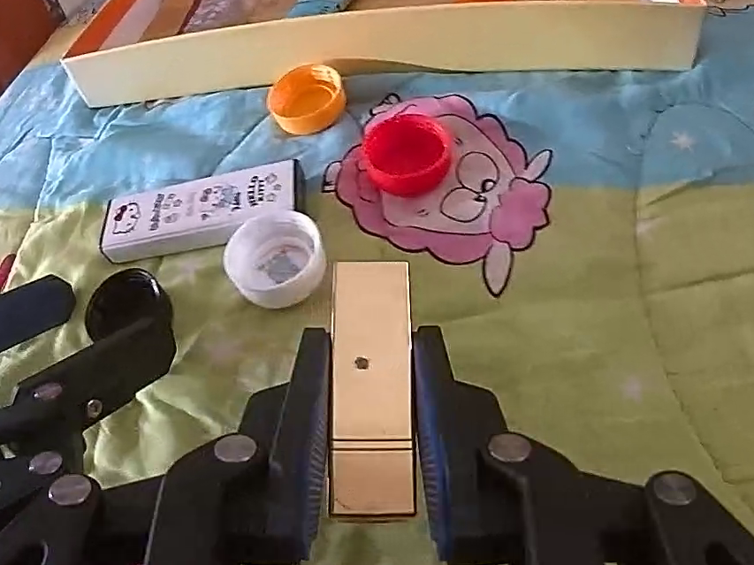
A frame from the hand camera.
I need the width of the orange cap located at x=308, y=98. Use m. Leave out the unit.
0.03
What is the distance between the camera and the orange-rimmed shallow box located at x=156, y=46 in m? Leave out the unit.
0.22
